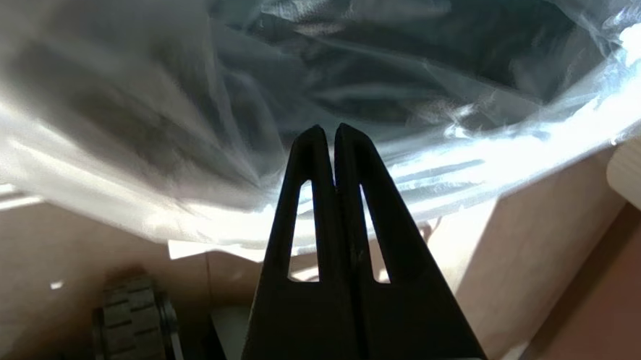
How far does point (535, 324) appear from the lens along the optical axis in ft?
3.809

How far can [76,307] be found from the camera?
53.4cm

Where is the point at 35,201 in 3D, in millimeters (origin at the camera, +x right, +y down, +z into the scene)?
(-273, 20, 425)

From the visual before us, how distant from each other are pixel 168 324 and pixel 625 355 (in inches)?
36.37

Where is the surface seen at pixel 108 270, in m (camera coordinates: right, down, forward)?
(-0.244, 0.103, 0.519)

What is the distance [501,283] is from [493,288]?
20 millimetres

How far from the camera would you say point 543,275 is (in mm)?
1006

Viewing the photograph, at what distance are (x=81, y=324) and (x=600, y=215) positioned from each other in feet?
2.915

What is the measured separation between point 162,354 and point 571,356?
978 millimetres

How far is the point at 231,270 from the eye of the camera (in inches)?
24.08

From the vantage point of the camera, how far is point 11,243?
0.442m

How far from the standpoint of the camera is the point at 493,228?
0.837 m

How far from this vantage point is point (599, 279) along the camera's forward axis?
0.990m

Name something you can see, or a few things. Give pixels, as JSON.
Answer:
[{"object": "film", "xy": [129, 114]}]

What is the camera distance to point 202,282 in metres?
0.600
